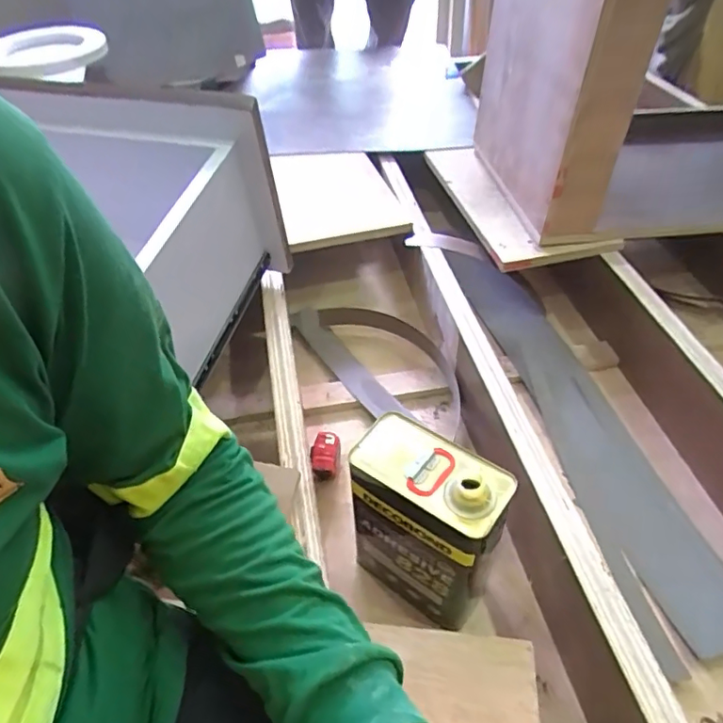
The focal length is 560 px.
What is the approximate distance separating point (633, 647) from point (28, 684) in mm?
514

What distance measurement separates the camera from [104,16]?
5.028 ft

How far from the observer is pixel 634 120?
1.060 meters

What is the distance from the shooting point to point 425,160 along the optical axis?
1.254 meters

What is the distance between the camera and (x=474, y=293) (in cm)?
106.2

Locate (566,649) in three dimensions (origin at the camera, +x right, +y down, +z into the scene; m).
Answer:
(0.242, 0.339, 0.660)

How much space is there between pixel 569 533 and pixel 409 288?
26.12 inches

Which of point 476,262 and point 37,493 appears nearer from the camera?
point 37,493

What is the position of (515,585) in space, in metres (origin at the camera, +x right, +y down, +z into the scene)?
(0.201, 0.292, 0.730)

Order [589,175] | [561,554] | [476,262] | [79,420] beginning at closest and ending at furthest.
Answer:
[79,420], [561,554], [589,175], [476,262]

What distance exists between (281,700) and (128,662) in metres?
0.115

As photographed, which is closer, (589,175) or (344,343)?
(589,175)

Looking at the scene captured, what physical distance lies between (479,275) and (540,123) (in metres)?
0.279

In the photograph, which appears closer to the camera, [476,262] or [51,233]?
[51,233]

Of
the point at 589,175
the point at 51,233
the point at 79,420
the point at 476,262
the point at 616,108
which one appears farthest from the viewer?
the point at 476,262

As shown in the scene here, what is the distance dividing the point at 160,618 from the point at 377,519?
27.3cm

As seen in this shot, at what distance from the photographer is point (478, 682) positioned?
0.510 metres

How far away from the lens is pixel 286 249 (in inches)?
38.04

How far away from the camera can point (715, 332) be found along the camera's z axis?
3.264ft

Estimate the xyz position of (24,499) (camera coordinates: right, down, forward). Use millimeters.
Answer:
(-146, 60, 242)

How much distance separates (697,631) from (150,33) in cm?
180.8

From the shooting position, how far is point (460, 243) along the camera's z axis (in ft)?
3.493

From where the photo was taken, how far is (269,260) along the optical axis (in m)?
0.955
